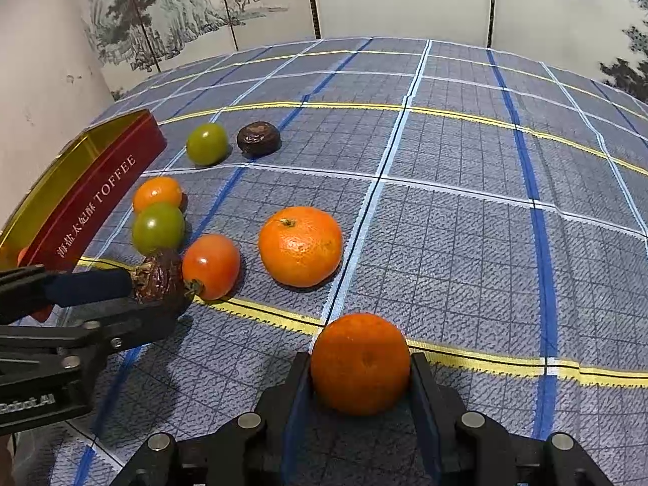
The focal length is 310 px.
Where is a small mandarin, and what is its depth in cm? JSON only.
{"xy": [360, 379], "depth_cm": 10.0}
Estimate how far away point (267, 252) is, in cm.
13.7
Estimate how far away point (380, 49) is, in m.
0.385
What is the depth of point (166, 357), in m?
0.136
